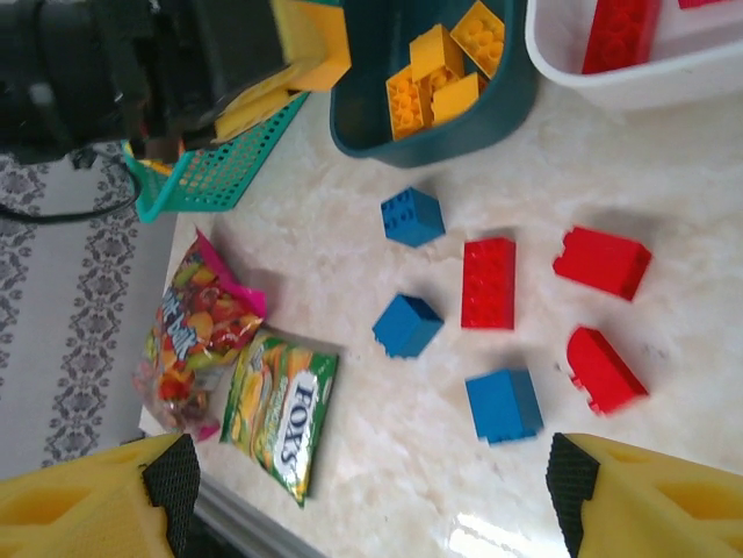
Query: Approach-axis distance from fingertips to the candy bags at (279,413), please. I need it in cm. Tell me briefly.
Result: Still 26.5 centimeters.
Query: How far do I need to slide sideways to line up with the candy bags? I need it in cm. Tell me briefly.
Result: 8.6 centimeters to the left or so.
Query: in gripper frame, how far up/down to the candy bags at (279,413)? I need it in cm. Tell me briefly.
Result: Move the gripper 22.4 centimeters down.
